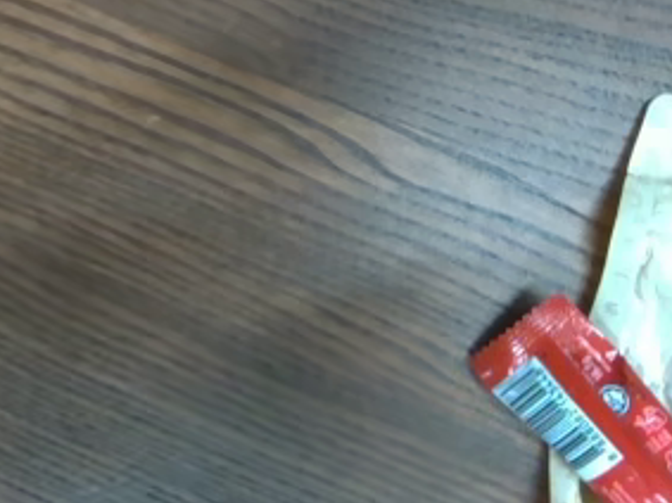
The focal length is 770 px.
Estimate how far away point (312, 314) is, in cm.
22.1
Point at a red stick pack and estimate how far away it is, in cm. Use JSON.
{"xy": [609, 442], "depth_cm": 19.9}
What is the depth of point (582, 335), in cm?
20.5
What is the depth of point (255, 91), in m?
0.225
